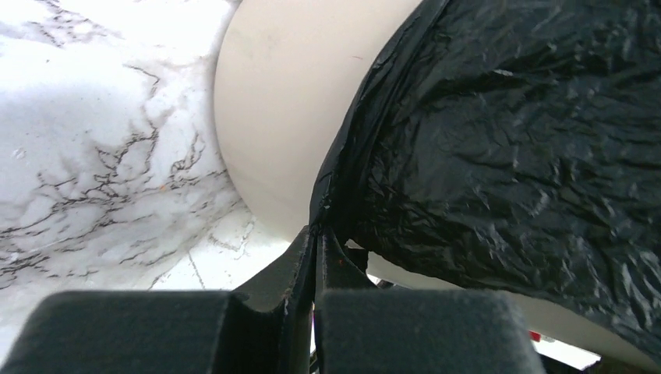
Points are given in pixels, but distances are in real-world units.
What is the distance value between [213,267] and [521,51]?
0.20 meters

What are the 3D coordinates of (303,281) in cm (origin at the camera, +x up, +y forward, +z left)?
(-2.3, 8.6, 0.8)

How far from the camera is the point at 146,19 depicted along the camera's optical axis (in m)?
0.17

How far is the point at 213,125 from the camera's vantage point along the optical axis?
0.20 metres

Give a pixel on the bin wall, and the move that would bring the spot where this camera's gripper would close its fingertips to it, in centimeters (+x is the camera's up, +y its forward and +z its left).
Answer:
(281, 102), offset (6.5, 2.8, 2.0)

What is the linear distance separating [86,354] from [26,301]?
0.535ft

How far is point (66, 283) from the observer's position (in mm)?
155

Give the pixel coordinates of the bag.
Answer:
[507,156]

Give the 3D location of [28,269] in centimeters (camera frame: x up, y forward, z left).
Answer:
(-3.4, 14.4, 13.2)

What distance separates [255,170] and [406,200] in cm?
9.5

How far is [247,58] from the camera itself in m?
0.18

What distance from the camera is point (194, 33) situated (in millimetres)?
189

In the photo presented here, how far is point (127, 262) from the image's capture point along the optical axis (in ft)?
0.57

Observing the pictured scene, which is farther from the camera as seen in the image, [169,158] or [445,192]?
[169,158]

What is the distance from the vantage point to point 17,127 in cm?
13.6

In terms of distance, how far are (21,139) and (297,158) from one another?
118 mm

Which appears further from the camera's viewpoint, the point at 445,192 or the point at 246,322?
the point at 445,192

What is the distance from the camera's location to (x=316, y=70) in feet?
0.54

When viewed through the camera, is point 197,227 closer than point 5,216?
No
